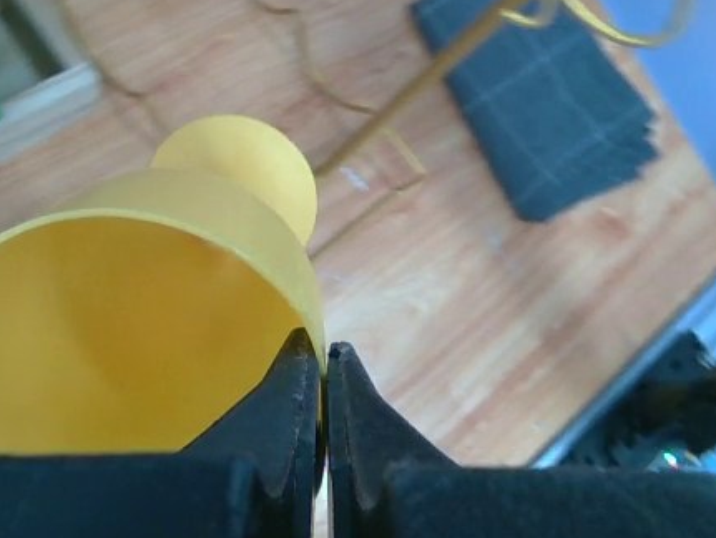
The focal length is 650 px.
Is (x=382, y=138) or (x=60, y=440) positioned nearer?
(x=60, y=440)

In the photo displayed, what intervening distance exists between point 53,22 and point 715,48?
2.173ft

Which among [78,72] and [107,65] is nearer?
[78,72]

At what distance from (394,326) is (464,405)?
0.094 meters

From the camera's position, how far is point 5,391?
0.469 ft

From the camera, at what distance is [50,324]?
0.518ft

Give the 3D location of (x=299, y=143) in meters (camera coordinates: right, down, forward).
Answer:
(-0.050, -0.107, 0.555)

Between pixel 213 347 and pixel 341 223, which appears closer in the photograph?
pixel 213 347

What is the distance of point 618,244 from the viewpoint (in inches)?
26.44

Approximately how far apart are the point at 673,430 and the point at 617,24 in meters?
0.451

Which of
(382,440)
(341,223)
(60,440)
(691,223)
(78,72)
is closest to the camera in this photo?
(382,440)

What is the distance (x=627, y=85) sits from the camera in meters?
0.677

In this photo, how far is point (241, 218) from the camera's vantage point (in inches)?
5.34

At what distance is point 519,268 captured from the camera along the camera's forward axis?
619 mm

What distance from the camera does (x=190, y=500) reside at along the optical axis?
33mm

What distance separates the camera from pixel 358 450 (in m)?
0.081

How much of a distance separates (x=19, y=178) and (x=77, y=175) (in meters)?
0.041

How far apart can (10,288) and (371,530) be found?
0.427 feet

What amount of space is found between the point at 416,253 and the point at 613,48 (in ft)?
1.156

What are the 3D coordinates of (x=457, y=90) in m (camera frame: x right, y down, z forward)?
(0.093, -0.168, 0.615)

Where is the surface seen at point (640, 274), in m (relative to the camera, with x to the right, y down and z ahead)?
(0.288, 0.006, 0.675)

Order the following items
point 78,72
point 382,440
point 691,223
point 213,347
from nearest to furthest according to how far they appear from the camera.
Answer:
point 382,440
point 213,347
point 78,72
point 691,223

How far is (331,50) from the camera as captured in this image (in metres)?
0.583
